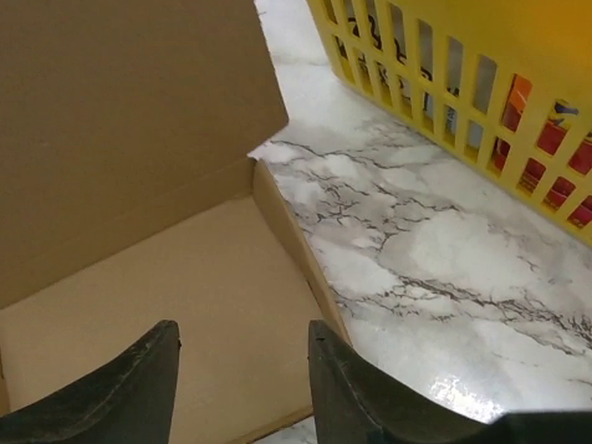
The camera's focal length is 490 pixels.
Compute the distance between the fingertips and the lid at column 39, row 100. (in centimetres)
11.9

What's the fingertip-to-target distance if the target is the box at column 64, row 187 (centimetres)?
13.3

What lateral offset do the fingertips have to make up to be aligned with the yellow plastic basket at column 522, row 69 (centimetres)? Count left as positive.
-9.9

Distance the end effector must still advance to draw level with the yellow plastic basket at column 522, row 69 (centimetres)?
8.2

